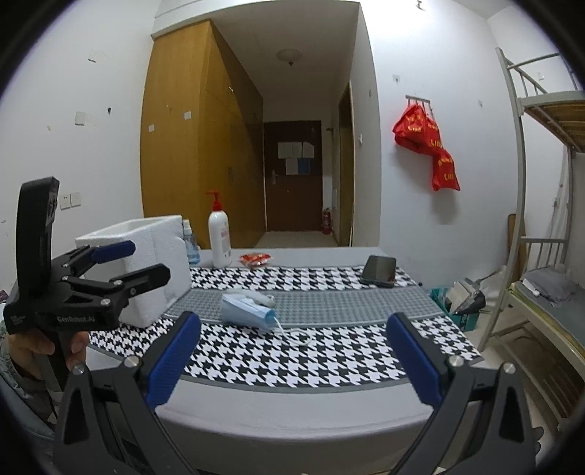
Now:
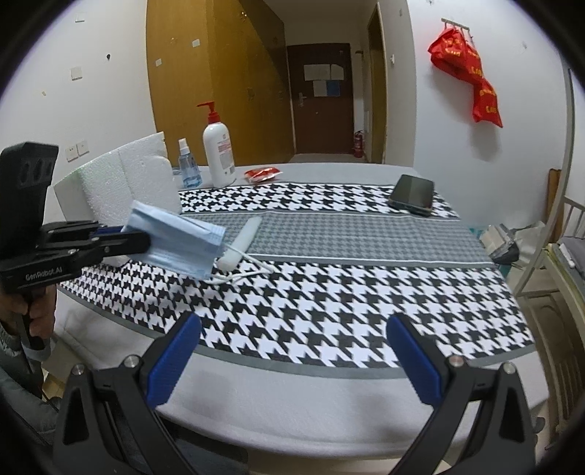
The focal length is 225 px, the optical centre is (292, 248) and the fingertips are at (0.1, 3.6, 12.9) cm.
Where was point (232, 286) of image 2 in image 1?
[239, 344]
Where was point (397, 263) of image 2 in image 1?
[370, 323]
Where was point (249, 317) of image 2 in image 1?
[256, 363]
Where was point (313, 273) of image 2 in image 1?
[313, 334]
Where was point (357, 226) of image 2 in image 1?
[338, 300]
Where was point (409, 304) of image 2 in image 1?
[381, 347]
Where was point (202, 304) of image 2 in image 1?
[218, 356]
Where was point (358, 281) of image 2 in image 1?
[345, 337]
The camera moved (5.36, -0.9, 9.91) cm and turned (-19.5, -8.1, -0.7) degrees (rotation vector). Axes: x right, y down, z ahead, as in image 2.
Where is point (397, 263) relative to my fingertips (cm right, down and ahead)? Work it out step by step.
Same point in image 1: (370, 323)
Lens distortion: too large to triangulate
Depth by eye ≈ 22.9 cm
Right of the camera ≈ 11.5 cm
Down from the camera ≈ 1.6 cm
Offset = (right, down, depth) − fingertips = (11.5, 1.6, 22.9) − (0.1, 3.6, 12.9) = (11.4, -2.0, 10.0) cm
Between the fingers? no
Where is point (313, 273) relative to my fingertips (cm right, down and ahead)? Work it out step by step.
Same point in image 1: (313, 334)
Lens distortion: small
Corrected for the turn = (313, 334) rotated by (19.5, 8.1, 0.7) degrees = (343, 255)
Parallax in x = 343 − 313 = 30 px
Pixels from centre = 343 − 292 = 51 px
Depth = (focal length × move right − pixels from centre × move ahead) ÷ parallax = (225 × 5.36 − 51 × 9.91) ÷ 30 = (1206 − 505.41) ÷ 30 = 700.59 ÷ 30 = 23.4 cm
Right of the camera = (x − centre x) × depth ÷ focal length = (313 − 292) × 23.4 ÷ 225 = 2.2 cm
Down from the camera = (y − centre y) × depth ÷ focal length = (273 − 248) × 23.4 ÷ 225 = 2.6 cm
Offset = (right, down, depth) − fingertips = (2.2, 2.6, 23.4) − (0.1, 3.6, 12.9) = (2.1, -1.0, 10.5) cm
Between the fingers? no
